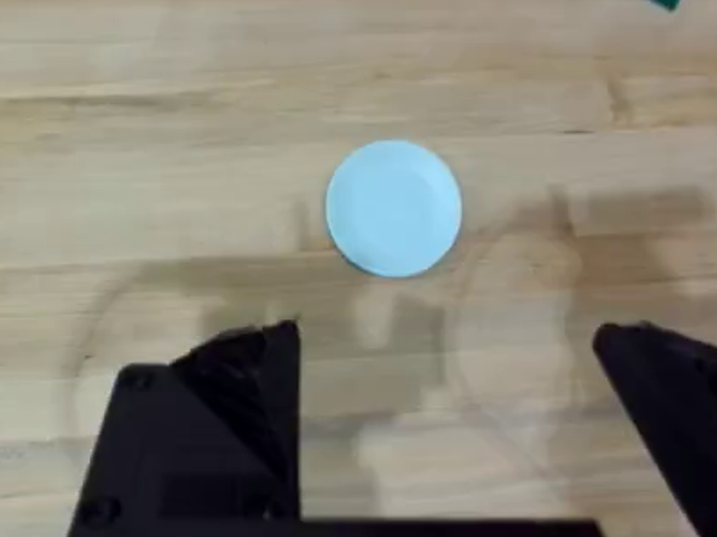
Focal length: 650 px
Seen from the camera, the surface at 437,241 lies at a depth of 55.9 centimeters.
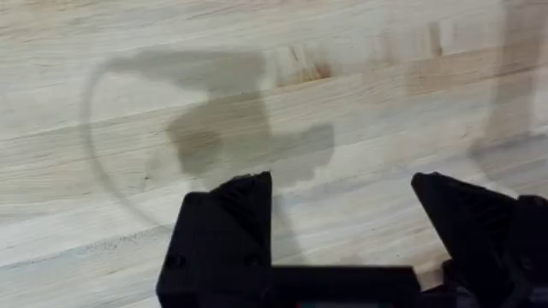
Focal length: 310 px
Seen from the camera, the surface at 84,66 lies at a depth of 33.5 centimeters.
